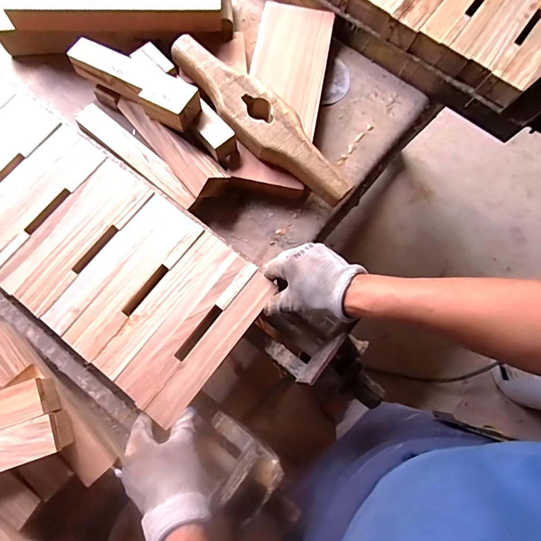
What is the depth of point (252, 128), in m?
0.611
